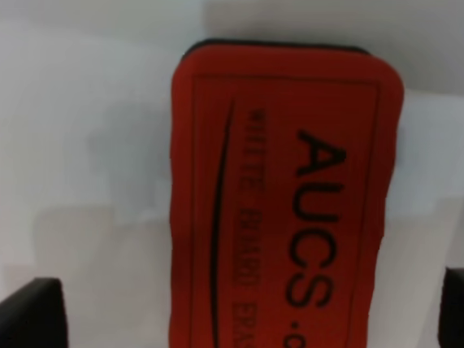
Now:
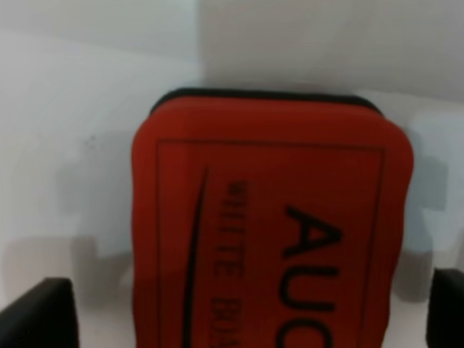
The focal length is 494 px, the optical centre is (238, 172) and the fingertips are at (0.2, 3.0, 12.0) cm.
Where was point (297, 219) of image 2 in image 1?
[308, 142]
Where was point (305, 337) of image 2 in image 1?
[314, 244]
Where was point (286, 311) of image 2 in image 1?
[299, 222]
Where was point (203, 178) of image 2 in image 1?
[230, 107]
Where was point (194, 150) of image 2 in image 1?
[223, 84]
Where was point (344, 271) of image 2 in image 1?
[347, 187]
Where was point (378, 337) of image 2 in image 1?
[375, 245]
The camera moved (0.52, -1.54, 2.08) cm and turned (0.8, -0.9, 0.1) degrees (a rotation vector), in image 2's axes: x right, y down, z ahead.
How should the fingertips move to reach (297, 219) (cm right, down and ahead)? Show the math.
Match in image 1: (308, 142)
Lens distortion: small
Corrected for the turn = (308, 142) rotated by (-0.8, 0.9, -0.1) degrees = (316, 149)
Shift in y = 149 - 219 = -70 px
Pixels from centre = 149 - 172 = -23 px
Depth = (focal length · move down - pixels from centre · move ahead) / shift = (494 · (-1.54) - (-23) · 2.08) / (-70) = (-760.76 - (-47.84)) / (-70) = -712.92 / (-70) = 10.2 cm
Right of the camera = (x - centre x) · depth / focal length = (297 - 238) · 10.2 / 494 = 1.2 cm
Down from the camera = (y - centre y) · depth / focal length = (219 - 172) · 10.2 / 494 = 1.0 cm
Offset = (right, down, depth) - fingertips = (1.2, 1.0, 10.2) - (0.2, 3.0, 12.0) = (1.0, -2.0, -1.8) cm
Between the fingers? no
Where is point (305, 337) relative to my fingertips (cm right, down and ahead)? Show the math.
Match in image 1: (314, 244)
Lens distortion: small
Corrected for the turn = (314, 244) rotated by (-0.8, 0.9, -0.1) degrees = (322, 251)
Shift in y = 251 - 337 = -86 px
Pixels from centre = 251 - 172 = 79 px
Depth = (focal length · move down - pixels from centre · move ahead) / shift = (494 · (-1.54) - 79 · 2.08) / (-86) = (-760.76 - 164.32) / (-86) = -925.08 / (-86) = 10.8 cm
Right of the camera = (x - centre x) · depth / focal length = (305 - 238) · 10.8 / 494 = 1.5 cm
Down from the camera = (y - centre y) · depth / focal length = (337 - 172) · 10.8 / 494 = 3.6 cm
Offset = (right, down, depth) - fingertips = (1.5, 3.6, 10.8) - (0.2, 3.0, 12.0) = (1.3, 0.6, -1.2) cm
Between the fingers? yes
